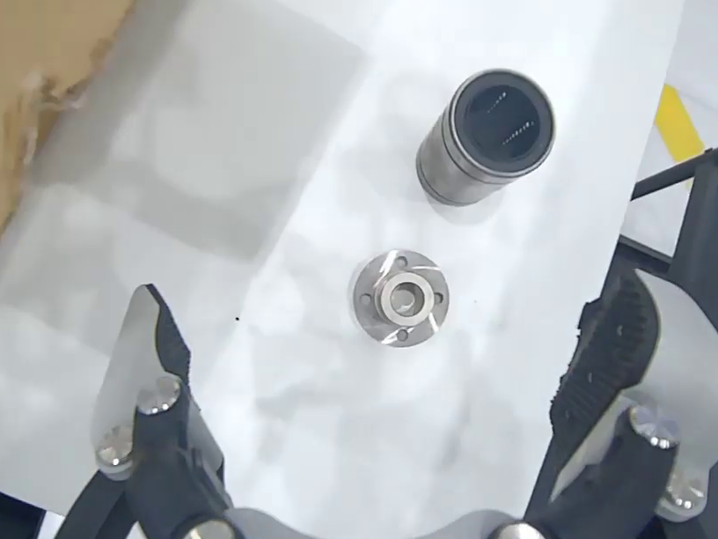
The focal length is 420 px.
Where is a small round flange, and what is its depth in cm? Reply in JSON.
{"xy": [399, 298], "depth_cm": 24.6}
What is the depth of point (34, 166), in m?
0.228
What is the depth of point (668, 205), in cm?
104.3
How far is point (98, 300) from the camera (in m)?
0.229
